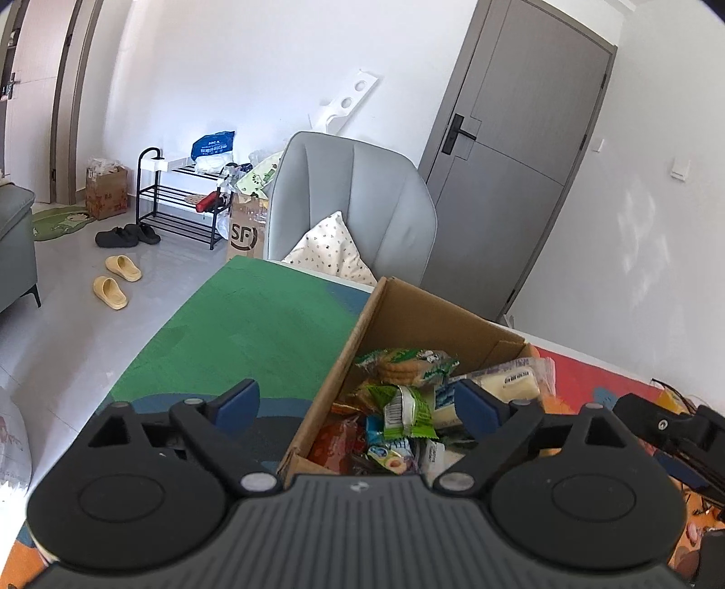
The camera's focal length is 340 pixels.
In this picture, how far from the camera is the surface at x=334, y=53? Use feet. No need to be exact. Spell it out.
five feet
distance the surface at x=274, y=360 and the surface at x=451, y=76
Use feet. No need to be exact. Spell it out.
six feet
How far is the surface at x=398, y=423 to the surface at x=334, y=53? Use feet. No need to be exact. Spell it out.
six feet
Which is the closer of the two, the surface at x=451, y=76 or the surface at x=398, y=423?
the surface at x=398, y=423
